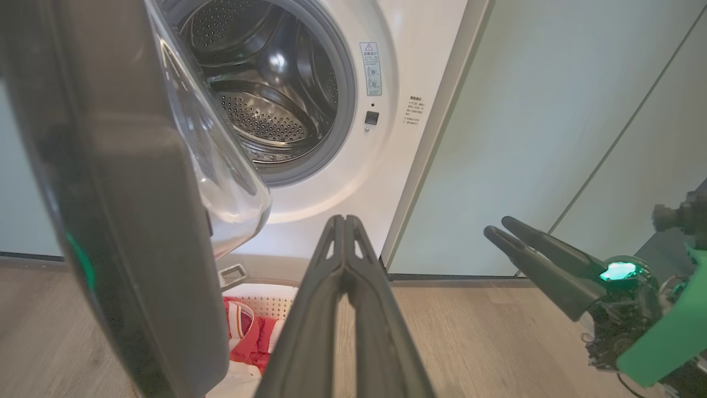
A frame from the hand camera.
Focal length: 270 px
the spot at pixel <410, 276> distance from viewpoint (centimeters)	76.8
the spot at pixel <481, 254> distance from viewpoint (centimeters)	73.4
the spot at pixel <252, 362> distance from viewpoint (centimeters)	51.2
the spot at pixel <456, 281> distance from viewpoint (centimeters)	87.2
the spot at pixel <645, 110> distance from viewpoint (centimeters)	54.7
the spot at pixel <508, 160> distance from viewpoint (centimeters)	56.0
